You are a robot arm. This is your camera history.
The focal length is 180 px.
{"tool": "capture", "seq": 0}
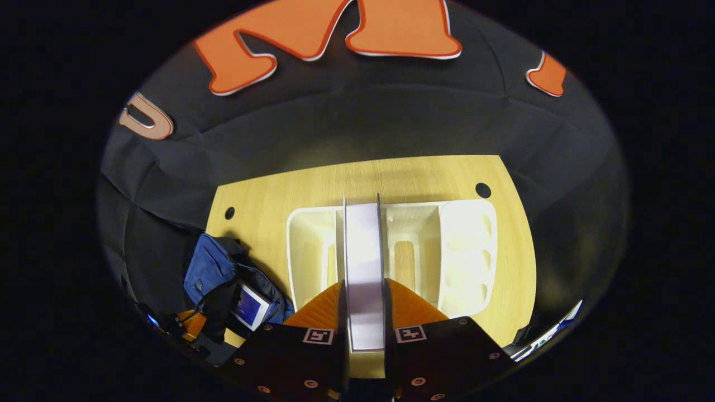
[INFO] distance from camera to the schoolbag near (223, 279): 12.5 inches.
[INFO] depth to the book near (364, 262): 5.6 inches.
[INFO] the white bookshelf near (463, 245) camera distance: 9.3 inches.
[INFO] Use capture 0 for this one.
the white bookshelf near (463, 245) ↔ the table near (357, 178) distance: 13.6 inches.
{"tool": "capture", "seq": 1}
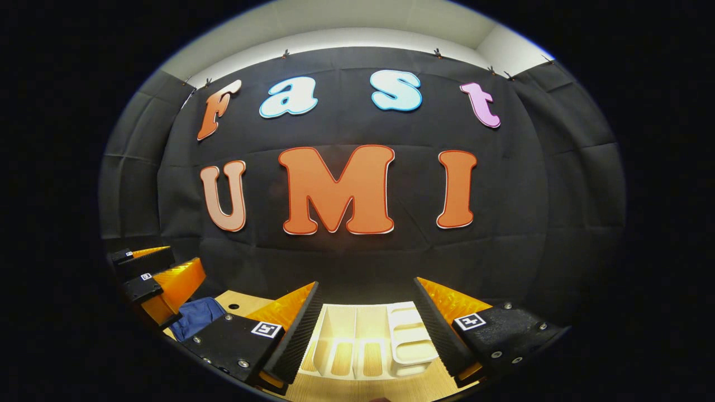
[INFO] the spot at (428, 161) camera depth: 18.3 inches.
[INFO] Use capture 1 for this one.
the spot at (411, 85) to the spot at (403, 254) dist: 24.4 inches.
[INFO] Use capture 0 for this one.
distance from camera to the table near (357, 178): 19.6 inches.
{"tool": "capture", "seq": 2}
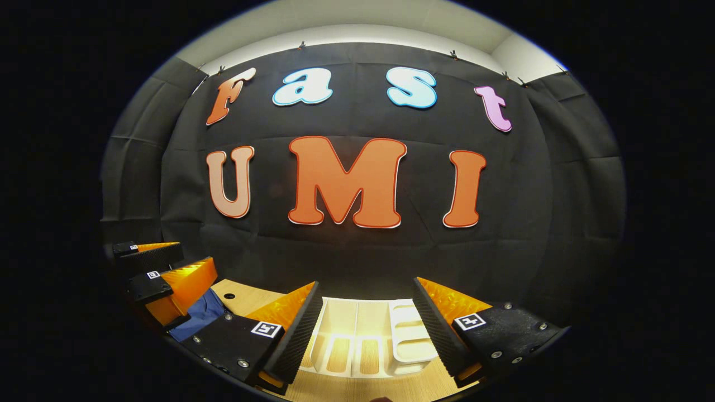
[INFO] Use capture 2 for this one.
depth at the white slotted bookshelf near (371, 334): 14.4 inches.
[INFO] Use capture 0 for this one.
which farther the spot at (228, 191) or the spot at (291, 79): The spot at (228, 191).
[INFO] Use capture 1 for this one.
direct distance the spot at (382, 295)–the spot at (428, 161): 21.1 inches.
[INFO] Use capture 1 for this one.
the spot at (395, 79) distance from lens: 17.0 inches.
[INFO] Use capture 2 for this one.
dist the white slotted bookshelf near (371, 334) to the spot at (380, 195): 17.6 inches.
